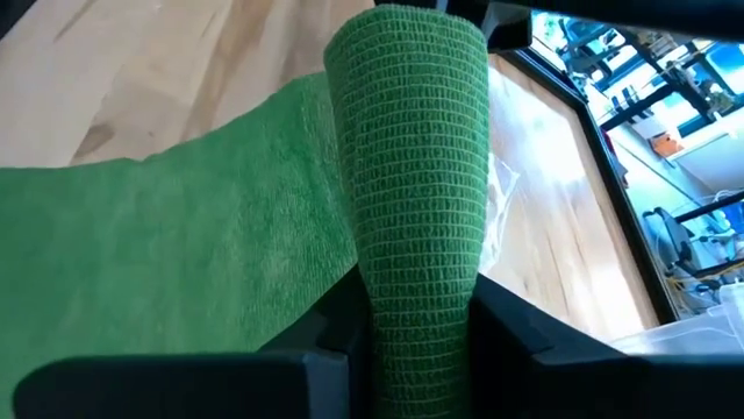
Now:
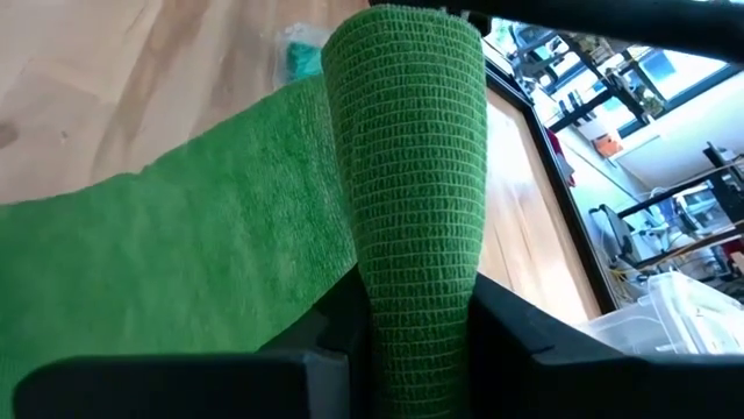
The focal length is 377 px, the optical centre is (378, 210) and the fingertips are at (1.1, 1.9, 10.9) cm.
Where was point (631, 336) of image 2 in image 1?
[694, 349]
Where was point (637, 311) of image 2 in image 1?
[703, 322]
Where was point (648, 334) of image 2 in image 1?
[715, 347]
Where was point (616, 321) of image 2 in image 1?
[677, 333]
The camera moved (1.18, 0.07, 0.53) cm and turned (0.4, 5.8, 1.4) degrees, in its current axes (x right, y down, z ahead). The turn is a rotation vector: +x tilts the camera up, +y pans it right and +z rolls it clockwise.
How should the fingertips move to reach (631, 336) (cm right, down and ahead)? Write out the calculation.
Same point in image 1: (694, 349)
Lens distortion: small
With the camera's turn undone = (694, 349) rotated by (-0.4, -5.8, -1.4) degrees = (638, 335)
Shift in x = 638 - 631 = 7 px, too small to triangulate
Estimated depth ≈ 27.9 cm
Right of the camera ≈ 19.0 cm
Down from the camera ≈ 9.4 cm
From the fingertips = (right, down, depth) - fingertips = (19.0, 9.4, 27.9) - (1.1, 1.9, 10.9) = (17.9, 7.5, 17.0) cm
Would the fingertips close on that exact spot? no
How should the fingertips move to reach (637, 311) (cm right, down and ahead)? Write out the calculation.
Same point in image 1: (703, 322)
Lens distortion: small
With the camera's turn undone = (703, 322) rotated by (-0.4, -5.8, -1.4) degrees = (645, 309)
Shift in x = 645 - 637 = 8 px, too small to triangulate
Estimated depth ≈ 27.9 cm
Right of the camera ≈ 19.4 cm
Down from the camera ≈ 7.5 cm
From the fingertips = (right, down, depth) - fingertips = (19.4, 7.5, 27.9) - (1.1, 1.9, 10.9) = (18.3, 5.6, 17.0) cm
Would the fingertips close on that exact spot? no
